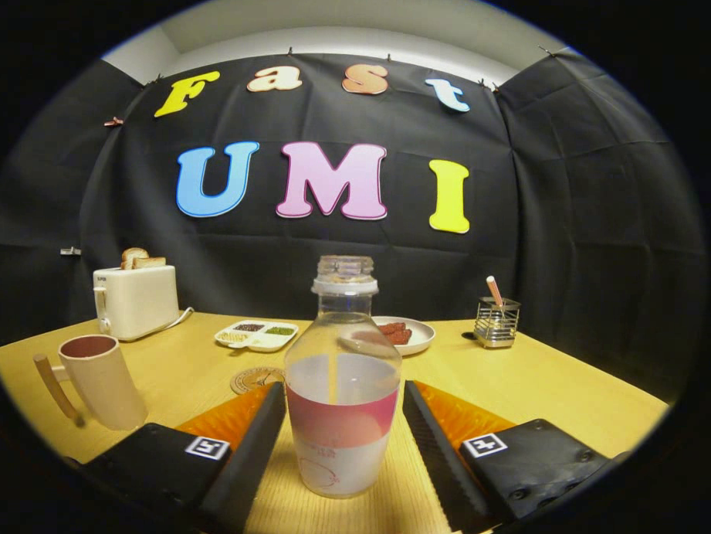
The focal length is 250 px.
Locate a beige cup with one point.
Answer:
(99, 380)

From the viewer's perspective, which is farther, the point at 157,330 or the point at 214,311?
the point at 214,311

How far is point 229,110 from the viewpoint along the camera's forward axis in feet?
2.284

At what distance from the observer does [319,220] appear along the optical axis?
0.732m

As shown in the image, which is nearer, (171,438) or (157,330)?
(171,438)

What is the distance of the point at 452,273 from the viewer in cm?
77.8

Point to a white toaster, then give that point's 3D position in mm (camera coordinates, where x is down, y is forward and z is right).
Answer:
[135,301], at (68, 354, -433)

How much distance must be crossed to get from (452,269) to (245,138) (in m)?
0.860

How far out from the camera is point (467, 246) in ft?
2.576

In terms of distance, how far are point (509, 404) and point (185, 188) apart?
102.8 cm

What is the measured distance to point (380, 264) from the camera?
2.465 feet

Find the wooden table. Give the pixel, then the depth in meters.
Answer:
(542, 386), 0.254 meters

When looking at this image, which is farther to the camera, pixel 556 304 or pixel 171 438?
pixel 556 304

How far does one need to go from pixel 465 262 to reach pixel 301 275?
0.525m

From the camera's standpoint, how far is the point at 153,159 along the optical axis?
2.160 ft

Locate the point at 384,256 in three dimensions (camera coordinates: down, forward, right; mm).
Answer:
(-35, 752, 85)

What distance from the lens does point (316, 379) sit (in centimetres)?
10.8

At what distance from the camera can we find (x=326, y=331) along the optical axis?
11.8 cm

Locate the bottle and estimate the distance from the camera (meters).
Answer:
(343, 395), 0.104 meters

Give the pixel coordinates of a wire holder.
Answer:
(496,321)

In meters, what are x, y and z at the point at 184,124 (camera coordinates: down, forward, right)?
(-0.669, 0.672, -0.669)

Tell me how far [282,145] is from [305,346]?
814 mm

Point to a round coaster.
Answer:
(254, 378)
